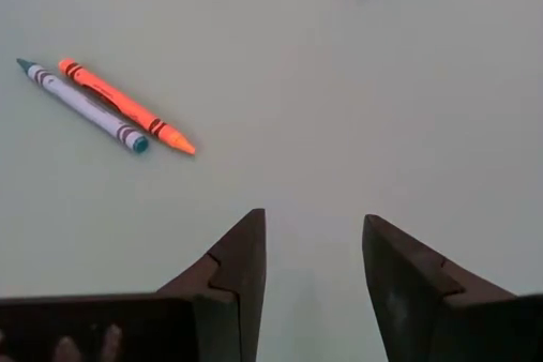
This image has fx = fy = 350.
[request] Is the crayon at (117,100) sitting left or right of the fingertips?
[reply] left
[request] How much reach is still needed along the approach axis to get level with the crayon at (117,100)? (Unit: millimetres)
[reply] around 83 millimeters
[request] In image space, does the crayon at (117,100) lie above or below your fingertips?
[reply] above
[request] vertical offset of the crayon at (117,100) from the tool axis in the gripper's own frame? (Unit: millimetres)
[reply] up 28 millimeters
